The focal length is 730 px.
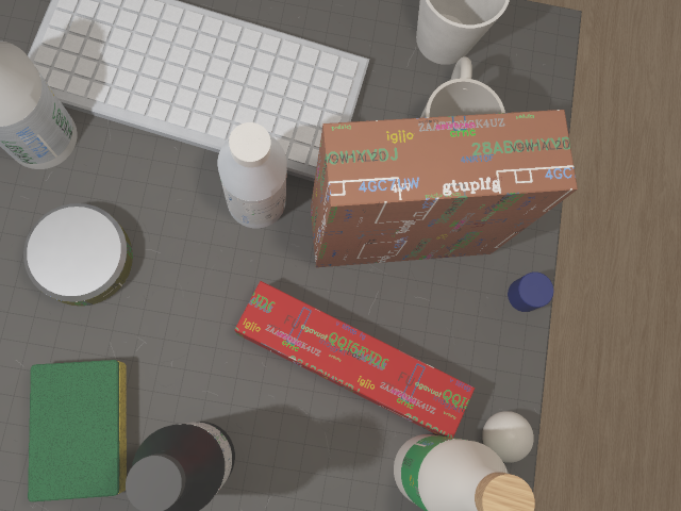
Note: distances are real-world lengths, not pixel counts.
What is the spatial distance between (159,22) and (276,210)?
21.9cm

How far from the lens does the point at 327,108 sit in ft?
2.229

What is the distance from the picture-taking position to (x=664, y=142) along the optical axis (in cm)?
169.9

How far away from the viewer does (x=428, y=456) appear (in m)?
0.519

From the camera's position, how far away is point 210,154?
67.9 cm

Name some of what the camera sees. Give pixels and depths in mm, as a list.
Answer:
- sponge (77, 430): 587 mm
- cylinder (530, 292): 641 mm
- bottle (253, 176): 549 mm

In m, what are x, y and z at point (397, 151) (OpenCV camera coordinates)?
(0.037, -0.067, 0.475)

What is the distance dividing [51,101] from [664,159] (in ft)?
4.835

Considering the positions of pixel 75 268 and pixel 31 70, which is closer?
pixel 31 70

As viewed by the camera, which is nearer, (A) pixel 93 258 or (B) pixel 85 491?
(B) pixel 85 491

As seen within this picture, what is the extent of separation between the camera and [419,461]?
53.3 cm

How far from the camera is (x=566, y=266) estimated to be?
1.618m

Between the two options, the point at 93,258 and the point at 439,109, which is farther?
the point at 439,109

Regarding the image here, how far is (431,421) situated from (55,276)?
334mm

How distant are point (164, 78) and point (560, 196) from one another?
0.378 m

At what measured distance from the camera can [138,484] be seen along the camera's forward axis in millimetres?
397

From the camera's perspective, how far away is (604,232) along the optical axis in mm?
1641

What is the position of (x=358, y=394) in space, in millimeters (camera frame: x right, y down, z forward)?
(15, 120, 633)
